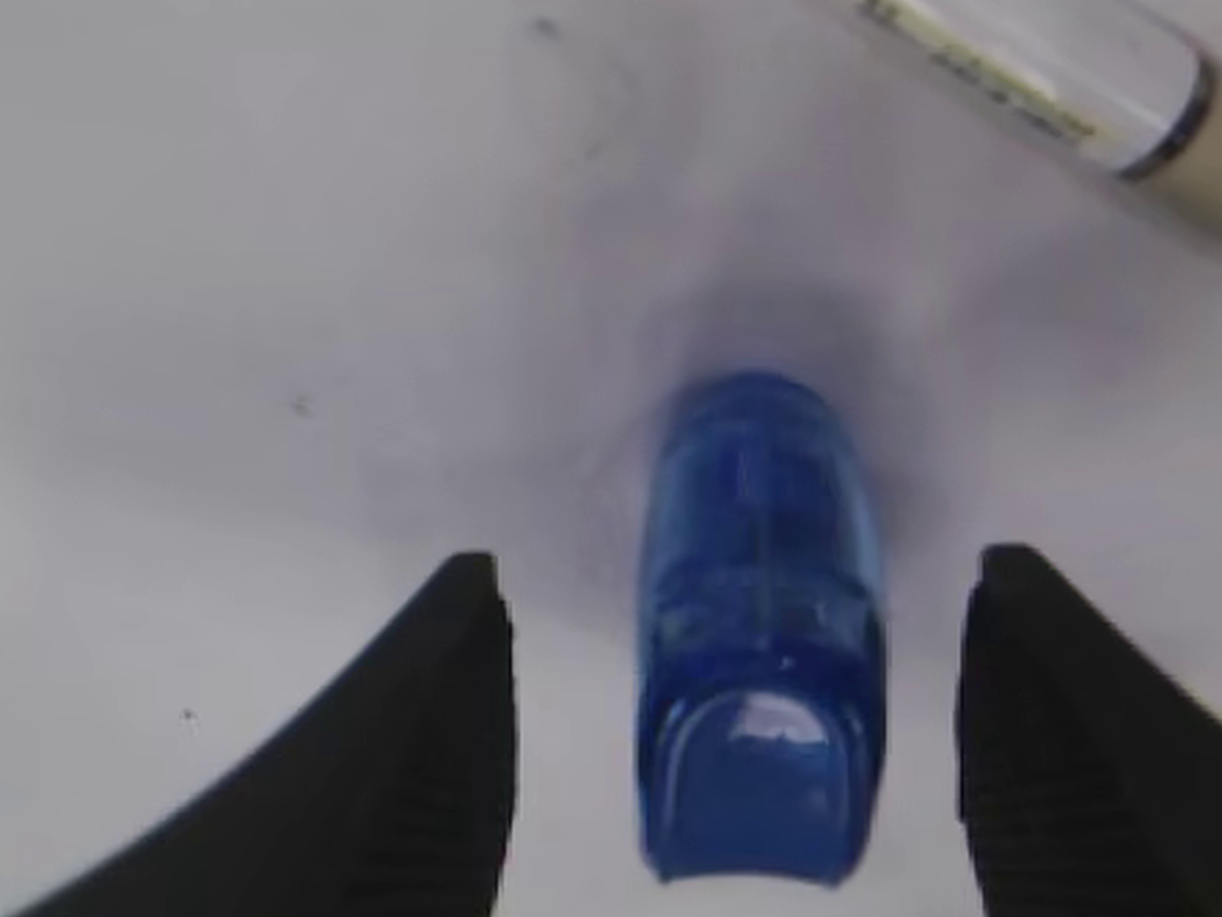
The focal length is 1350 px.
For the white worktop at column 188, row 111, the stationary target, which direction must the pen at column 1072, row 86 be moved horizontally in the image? left
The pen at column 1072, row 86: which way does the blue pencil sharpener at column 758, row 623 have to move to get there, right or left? right
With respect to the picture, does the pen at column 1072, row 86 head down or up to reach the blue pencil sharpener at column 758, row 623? down
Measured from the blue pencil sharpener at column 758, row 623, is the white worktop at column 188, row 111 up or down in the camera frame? up
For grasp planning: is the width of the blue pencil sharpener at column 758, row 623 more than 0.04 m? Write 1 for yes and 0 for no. 0
